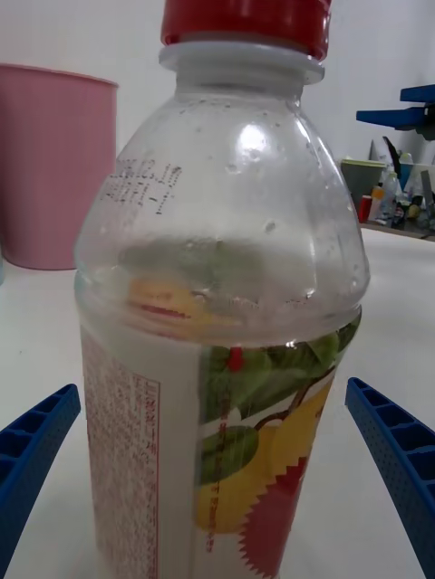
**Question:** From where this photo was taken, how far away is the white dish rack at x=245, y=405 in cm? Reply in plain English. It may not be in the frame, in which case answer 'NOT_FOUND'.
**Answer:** NOT_FOUND

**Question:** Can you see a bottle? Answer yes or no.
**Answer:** Yes

